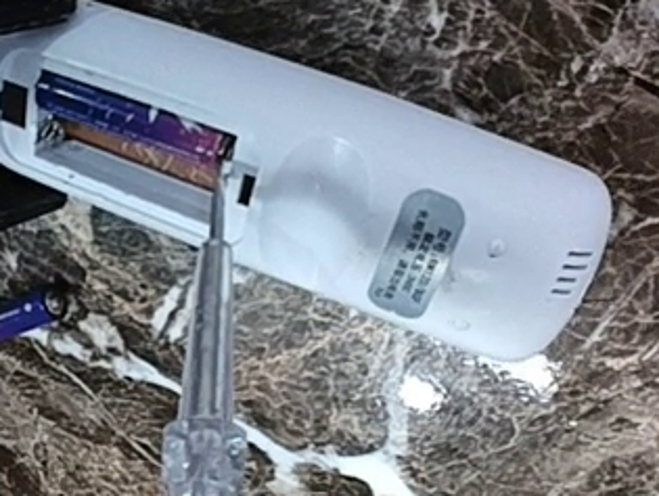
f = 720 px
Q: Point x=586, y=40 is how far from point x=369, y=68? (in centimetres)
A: 4.5 centimetres
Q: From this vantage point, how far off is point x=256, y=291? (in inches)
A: 6.8 inches
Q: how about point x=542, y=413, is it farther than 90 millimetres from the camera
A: yes
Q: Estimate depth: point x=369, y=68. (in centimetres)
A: 14.6 centimetres
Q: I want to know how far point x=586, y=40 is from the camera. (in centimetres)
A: 13.3 centimetres
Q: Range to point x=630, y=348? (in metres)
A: 0.154 metres
